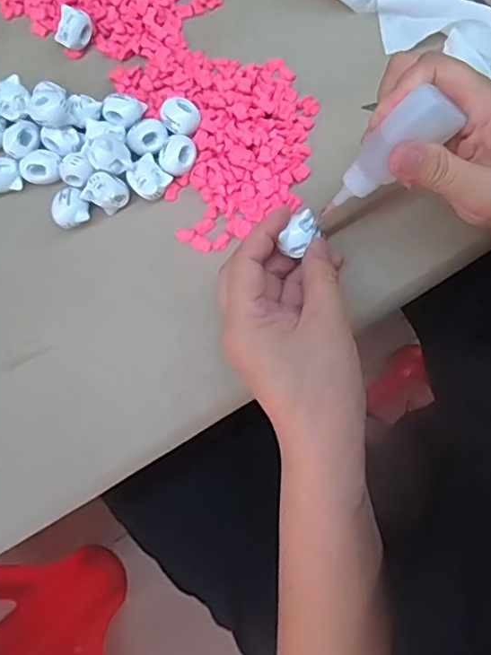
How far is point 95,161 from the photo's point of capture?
1.064 feet

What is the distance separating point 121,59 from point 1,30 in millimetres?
93

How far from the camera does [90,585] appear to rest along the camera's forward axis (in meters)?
0.976

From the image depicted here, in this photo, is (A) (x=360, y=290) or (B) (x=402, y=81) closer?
(B) (x=402, y=81)

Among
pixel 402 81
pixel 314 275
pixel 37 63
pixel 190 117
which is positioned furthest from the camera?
pixel 37 63

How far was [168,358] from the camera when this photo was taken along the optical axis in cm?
33.5

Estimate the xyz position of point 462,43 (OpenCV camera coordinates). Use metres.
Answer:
(0.143, -0.186, 0.323)

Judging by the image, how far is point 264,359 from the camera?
10.55 inches

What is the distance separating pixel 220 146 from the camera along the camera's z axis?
1.094ft

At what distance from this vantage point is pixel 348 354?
0.894 ft

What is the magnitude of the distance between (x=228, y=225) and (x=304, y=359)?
11.0 centimetres

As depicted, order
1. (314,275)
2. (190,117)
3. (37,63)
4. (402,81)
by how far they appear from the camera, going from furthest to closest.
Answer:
(37,63) > (190,117) > (314,275) > (402,81)

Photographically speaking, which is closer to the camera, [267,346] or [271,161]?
[267,346]

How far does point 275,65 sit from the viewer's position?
34.3 cm

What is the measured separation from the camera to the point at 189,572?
537mm

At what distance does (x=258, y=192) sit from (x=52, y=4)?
20.2cm

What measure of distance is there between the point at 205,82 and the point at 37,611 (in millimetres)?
822

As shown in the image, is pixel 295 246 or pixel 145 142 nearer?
pixel 295 246

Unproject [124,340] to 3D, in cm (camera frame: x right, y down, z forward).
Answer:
(-7.2, 0.5, 34.0)

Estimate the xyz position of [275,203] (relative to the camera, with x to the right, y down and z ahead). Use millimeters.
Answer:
(19, -79, 332)

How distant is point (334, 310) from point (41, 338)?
0.593 feet

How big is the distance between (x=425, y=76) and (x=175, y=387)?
21.7cm

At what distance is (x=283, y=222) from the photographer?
0.289 metres
